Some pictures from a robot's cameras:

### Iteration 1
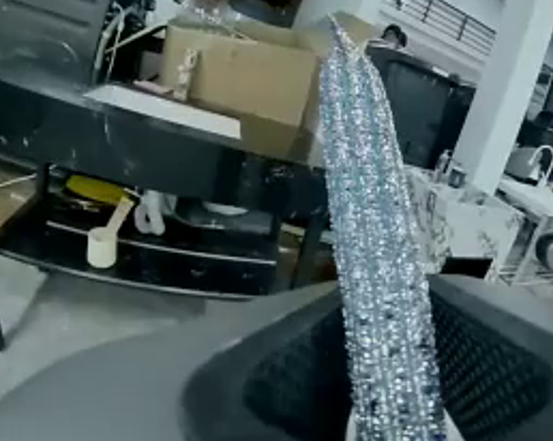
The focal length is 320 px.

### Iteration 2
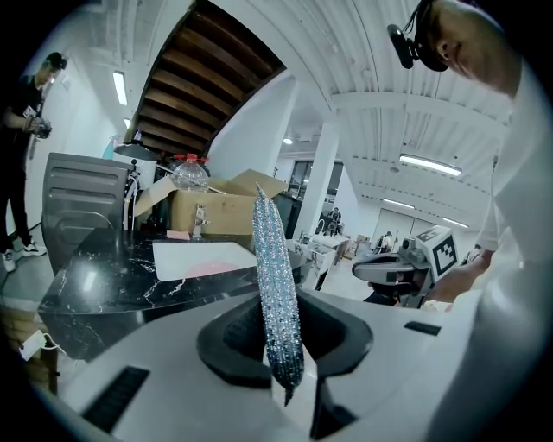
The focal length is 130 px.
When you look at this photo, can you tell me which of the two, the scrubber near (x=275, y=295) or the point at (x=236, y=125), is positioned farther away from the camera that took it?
the point at (x=236, y=125)
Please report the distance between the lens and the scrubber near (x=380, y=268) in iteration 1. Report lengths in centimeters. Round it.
around 8 centimeters
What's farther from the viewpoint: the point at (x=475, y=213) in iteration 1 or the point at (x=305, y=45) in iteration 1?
the point at (x=305, y=45) in iteration 1
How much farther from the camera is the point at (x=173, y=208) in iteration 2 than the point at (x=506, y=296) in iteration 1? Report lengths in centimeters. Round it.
51 centimeters
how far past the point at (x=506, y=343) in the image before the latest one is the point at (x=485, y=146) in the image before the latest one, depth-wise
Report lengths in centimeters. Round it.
around 136 centimeters
